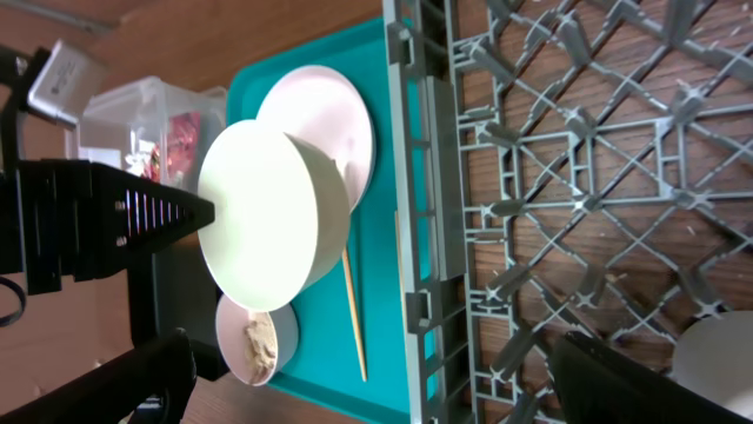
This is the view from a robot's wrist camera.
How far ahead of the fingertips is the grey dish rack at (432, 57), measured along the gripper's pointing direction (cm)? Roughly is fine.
27 cm along the approach axis.
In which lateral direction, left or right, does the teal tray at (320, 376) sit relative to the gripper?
Hmm, left.
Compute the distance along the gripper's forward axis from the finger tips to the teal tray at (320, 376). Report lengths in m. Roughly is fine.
Roughly 0.26 m.
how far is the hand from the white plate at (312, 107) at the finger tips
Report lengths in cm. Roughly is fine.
Around 38 cm to the white plate at (312, 107).
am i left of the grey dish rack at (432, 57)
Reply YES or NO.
YES
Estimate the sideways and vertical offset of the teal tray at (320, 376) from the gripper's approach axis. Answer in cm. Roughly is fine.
Go 6 cm to the left and 30 cm down.
